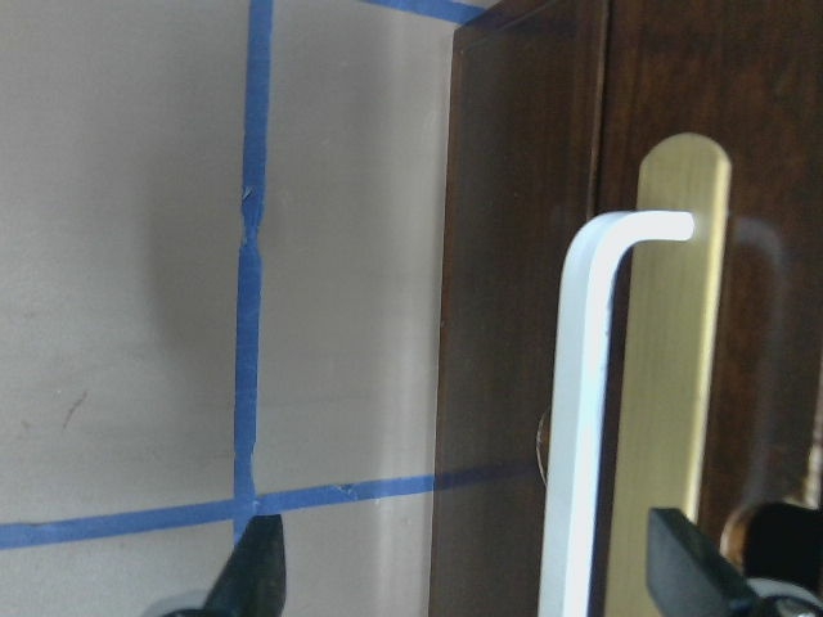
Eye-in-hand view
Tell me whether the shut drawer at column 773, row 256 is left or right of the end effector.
right
